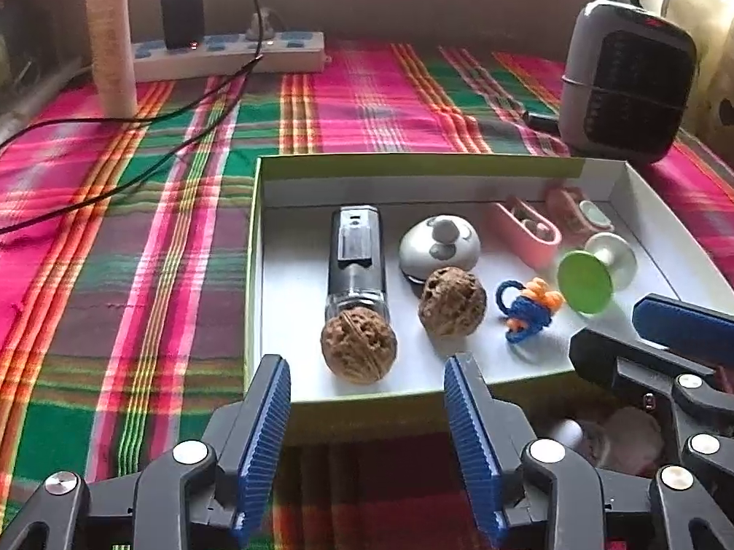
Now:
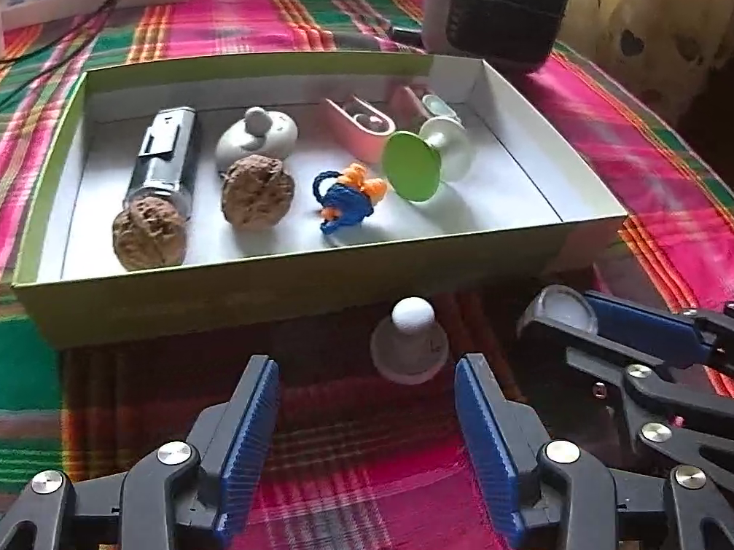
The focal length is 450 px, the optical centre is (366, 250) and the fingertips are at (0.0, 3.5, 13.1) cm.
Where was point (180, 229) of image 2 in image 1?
[394, 342]
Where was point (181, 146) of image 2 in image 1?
[376, 252]
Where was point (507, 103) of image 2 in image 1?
[648, 206]
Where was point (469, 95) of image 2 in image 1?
[610, 194]
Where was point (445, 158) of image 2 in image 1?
[613, 275]
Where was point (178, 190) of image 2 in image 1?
[385, 301]
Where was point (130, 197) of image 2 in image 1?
[335, 305]
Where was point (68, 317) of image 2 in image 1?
[303, 429]
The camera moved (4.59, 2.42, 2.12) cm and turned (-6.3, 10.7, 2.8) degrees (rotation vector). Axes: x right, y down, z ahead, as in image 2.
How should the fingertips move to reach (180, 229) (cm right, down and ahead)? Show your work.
In image 1: (394, 342)
Lens distortion: too large to triangulate
Depth ≈ 15.0 cm
Right of the camera ≈ -6.6 cm
Down from the camera ≈ -0.8 cm
From the fingertips = (right, down, depth) - fingertips = (-6.6, -0.8, 15.0) - (0.0, 3.5, 13.1) = (-6.6, -4.3, 1.9) cm
Is that point where the fingertips would close? no
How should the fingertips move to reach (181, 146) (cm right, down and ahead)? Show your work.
In image 1: (376, 252)
Lens distortion: too large to triangulate
Depth ≈ 17.8 cm
Right of the camera ≈ -7.9 cm
Down from the camera ≈ -4.5 cm
From the fingertips = (right, down, depth) - fingertips = (-7.9, -4.5, 17.8) - (0.0, 3.5, 13.1) = (-7.9, -8.0, 4.7) cm
Is that point where the fingertips would close? no
